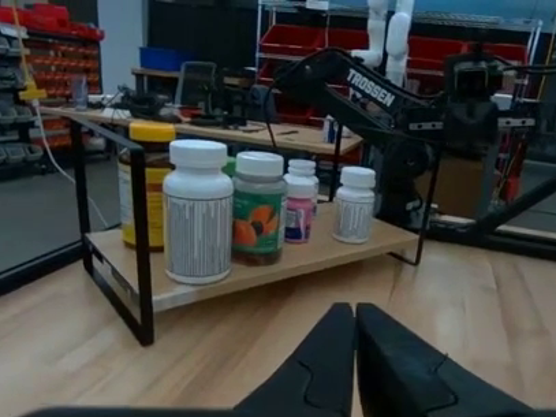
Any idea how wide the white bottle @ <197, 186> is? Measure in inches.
My estimate is 2.4 inches.
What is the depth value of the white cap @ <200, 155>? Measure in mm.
Roughly 385 millimetres from the viewpoint.
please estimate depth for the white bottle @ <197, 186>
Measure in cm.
The camera is 39.0 centimetres from the white bottle @ <197, 186>.
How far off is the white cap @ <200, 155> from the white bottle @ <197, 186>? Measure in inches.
They're about 1.1 inches apart.
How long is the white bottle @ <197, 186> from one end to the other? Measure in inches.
It measures roughly 5.2 inches.
